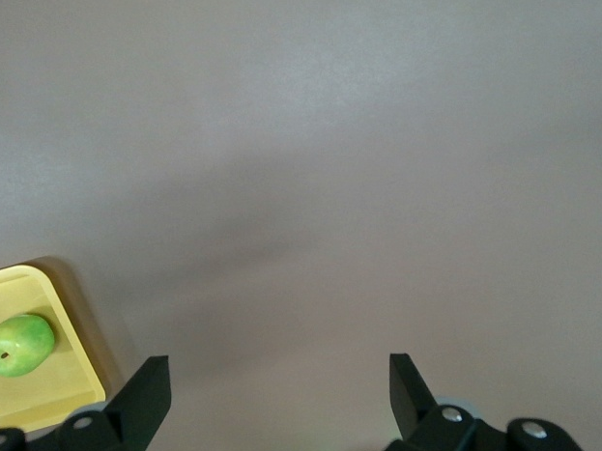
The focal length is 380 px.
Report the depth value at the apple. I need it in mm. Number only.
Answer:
513
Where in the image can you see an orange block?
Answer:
Can't see any orange block.
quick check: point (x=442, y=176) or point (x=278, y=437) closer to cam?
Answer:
point (x=442, y=176)
